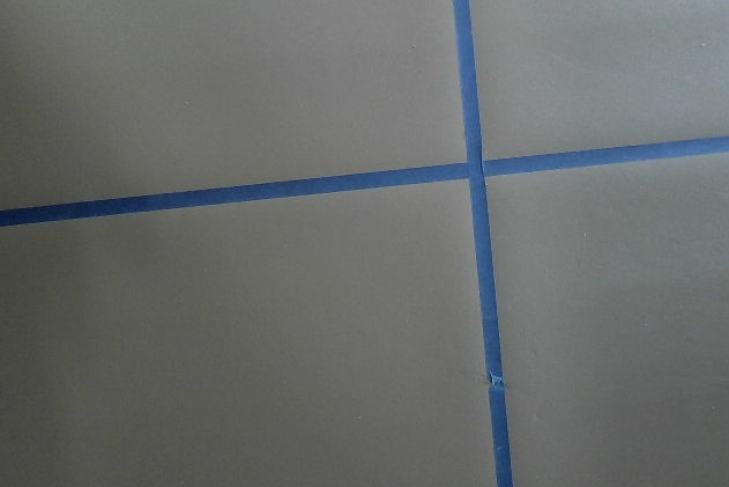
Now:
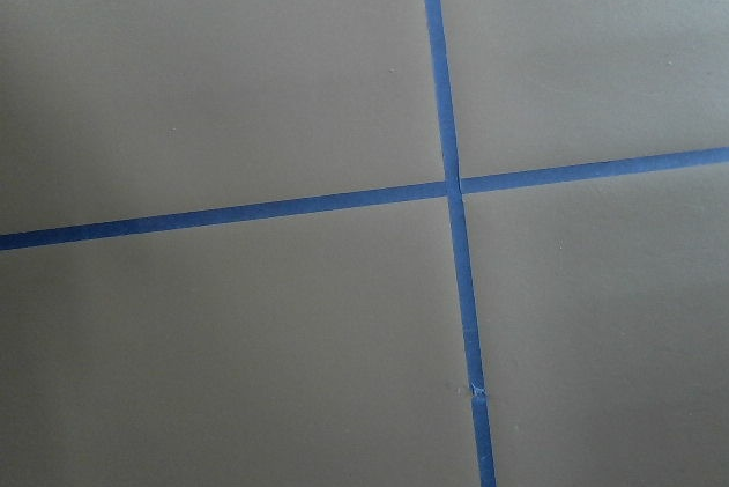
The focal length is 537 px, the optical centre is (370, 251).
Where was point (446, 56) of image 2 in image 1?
[471, 32]
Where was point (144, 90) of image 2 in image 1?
[157, 62]
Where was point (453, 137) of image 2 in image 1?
[476, 116]
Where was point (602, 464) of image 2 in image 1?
[621, 456]
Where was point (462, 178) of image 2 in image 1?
[485, 160]
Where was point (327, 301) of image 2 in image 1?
[343, 284]
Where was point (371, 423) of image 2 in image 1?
[385, 411]
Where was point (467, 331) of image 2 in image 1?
[486, 318]
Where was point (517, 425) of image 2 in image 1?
[534, 415]
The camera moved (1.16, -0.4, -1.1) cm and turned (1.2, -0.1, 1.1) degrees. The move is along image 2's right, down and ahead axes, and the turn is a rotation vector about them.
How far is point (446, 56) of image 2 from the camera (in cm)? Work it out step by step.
In image 1: (471, 32)
Lens distortion: small
With the camera's turn undone = (471, 32) rotated by (-1.2, 0.1, -1.1) degrees = (467, 43)
Disparity in x = 467 − 446 = 21 px
Pixels from centre = 467 − 370 = 97 px
Depth = (focal length × move right − pixels from centre × move ahead) ÷ disparity = (537 × 1.16 − 97 × (-1.1)) ÷ 21 = (622.92 − (-106.7)) ÷ 21 = 729.62 ÷ 21 = 34.7 cm
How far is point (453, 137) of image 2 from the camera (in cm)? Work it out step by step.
In image 1: (476, 116)
Lens distortion: small
With the camera's turn undone = (476, 116) rotated by (-1.2, 0.1, -1.1) degrees = (474, 126)
Disparity in x = 474 − 453 = 21 px
Pixels from centre = 474 − 370 = 104 px
Depth = (focal length × move right − pixels from centre × move ahead) ÷ disparity = (537 × 1.16 − 104 × (-1.1)) ÷ 21 = (622.92 − (-114.4)) ÷ 21 = 737.32 ÷ 21 = 35.1 cm
